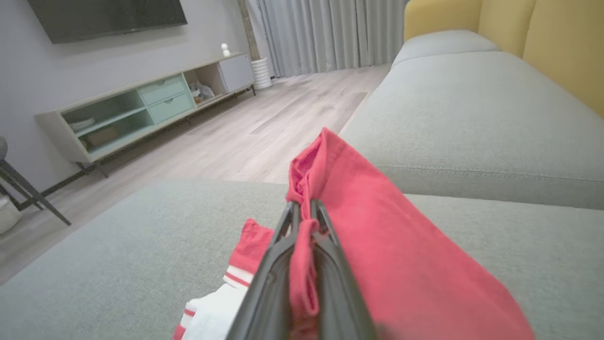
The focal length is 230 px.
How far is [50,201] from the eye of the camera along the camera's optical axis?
1477mm

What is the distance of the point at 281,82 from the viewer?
10.921ft

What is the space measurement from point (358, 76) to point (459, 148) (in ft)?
8.555

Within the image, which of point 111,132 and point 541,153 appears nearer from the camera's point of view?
point 541,153

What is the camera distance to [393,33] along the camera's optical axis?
9.382 ft

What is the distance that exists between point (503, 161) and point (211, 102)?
8.157ft

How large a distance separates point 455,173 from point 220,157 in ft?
4.531

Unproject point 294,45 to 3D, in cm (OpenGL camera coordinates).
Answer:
(-11.1, 211.2, -340.2)

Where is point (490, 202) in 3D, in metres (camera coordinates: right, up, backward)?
(0.240, -0.018, -0.291)

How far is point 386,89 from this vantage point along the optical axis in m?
0.799

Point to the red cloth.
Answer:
[377, 246]

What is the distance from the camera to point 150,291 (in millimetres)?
248

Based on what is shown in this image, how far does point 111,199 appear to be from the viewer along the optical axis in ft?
4.339

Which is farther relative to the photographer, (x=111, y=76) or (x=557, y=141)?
(x=111, y=76)

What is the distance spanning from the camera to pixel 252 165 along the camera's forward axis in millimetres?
1323

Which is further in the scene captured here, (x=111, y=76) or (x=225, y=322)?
(x=111, y=76)

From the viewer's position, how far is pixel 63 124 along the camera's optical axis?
1375mm

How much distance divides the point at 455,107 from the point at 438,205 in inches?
14.43
